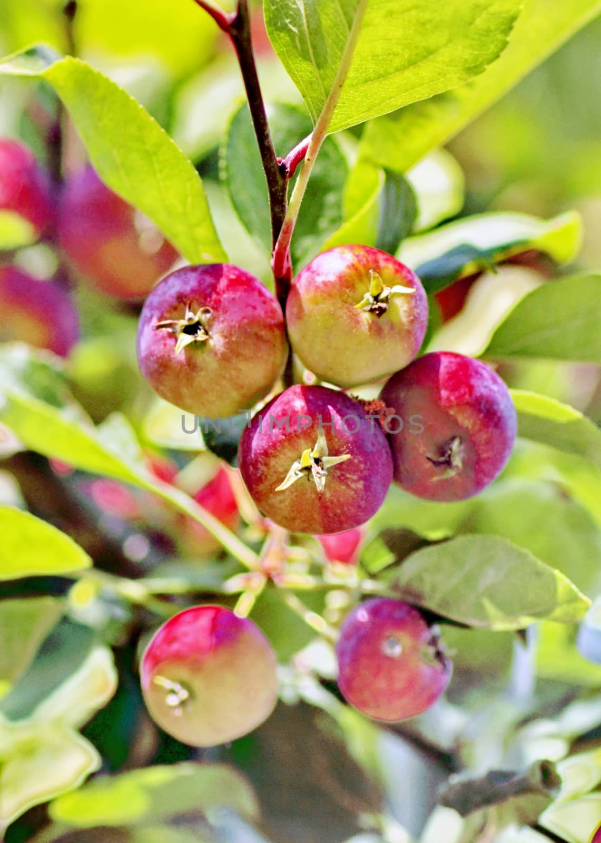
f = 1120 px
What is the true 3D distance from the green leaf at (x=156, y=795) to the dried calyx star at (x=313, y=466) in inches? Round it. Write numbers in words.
six inches
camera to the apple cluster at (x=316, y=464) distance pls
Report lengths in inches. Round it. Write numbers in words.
nine inches
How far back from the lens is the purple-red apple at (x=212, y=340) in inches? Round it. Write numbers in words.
ten inches
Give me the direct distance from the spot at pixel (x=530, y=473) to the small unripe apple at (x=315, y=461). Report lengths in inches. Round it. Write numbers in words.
six inches
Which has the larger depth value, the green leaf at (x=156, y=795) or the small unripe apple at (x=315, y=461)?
the green leaf
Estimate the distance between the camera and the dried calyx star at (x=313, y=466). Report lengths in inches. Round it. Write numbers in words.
nine inches
